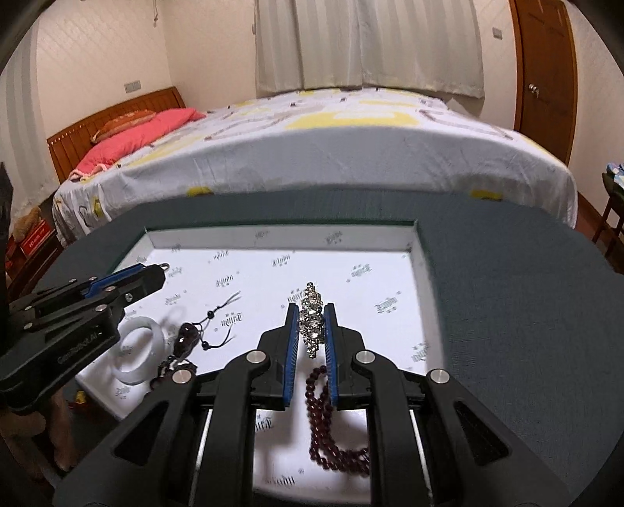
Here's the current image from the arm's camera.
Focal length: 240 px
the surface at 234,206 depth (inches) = 15
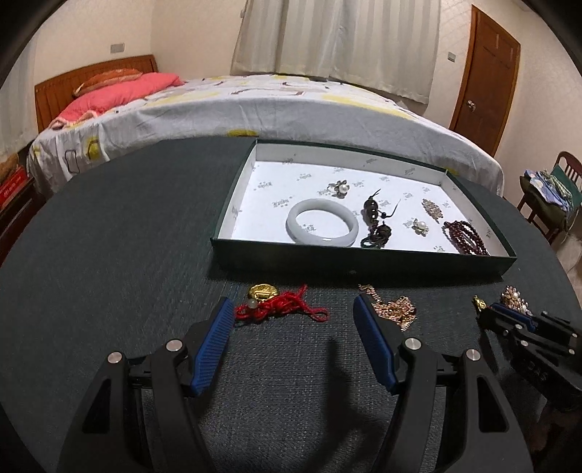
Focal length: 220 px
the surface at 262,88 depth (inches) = 26
